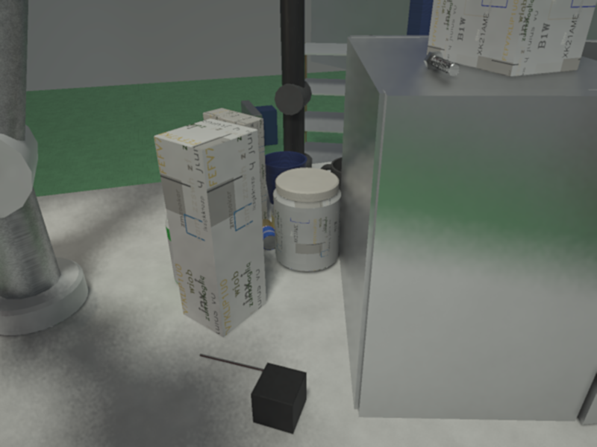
What is the depth value of the box @ (215,220), in centimeters? Return JSON.
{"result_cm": 43.4}
Next, the distance between the bolt @ (440,63) and the box @ (215,220). Report lengths in centimeters. Return JSON.
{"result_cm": 24.0}
camera to the bolt @ (440,63) distance pls
Report lengths in centimeters. Return JSON.
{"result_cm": 32.4}
I'd like to know which is nearer the camera: the spot at pixel (239,207) or the spot at pixel (280,232). Return JSON.
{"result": "spot at pixel (239,207)"}
Find the depth of the jar @ (307,219). Report lengths in centimeters. Return JSON.
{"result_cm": 56.3}
Check whether the distance from the camera to the spot at pixel (380,375) exceeds 20 centimetres. Return JSON.
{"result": true}
Say whether the spot at pixel (285,314) sits closer to the lens than the spot at pixel (567,384) does. Return JSON.
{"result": false}
